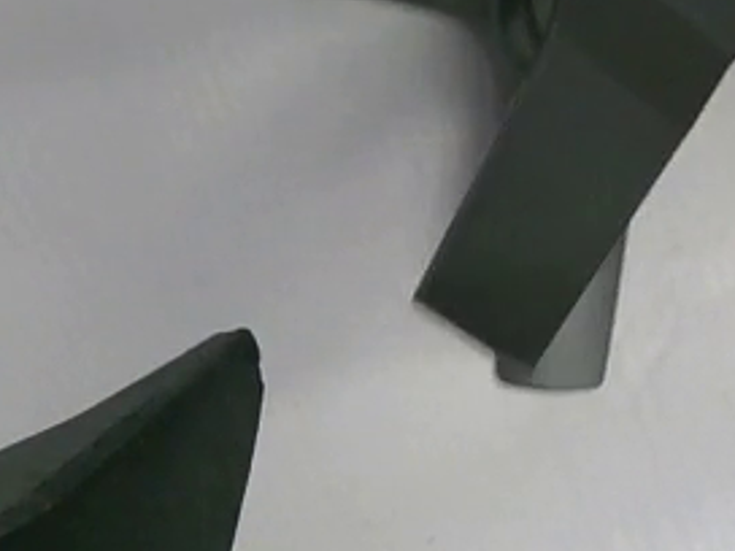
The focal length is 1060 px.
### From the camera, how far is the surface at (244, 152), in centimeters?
It's roughly 31.5 centimeters from the lens.

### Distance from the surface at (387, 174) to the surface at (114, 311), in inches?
Roughly 3.5 inches in a straight line.

